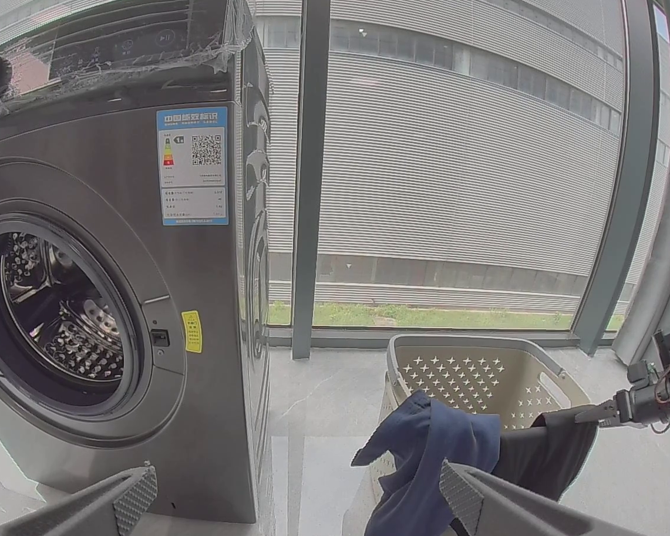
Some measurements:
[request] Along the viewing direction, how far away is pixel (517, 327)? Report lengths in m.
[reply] 1.410 meters
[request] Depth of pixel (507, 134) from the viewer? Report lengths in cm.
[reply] 109.7 centimeters
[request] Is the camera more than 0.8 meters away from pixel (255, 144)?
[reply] No
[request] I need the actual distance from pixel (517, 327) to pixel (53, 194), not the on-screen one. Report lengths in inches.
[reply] 67.8 inches
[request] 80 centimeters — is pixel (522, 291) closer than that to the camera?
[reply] No
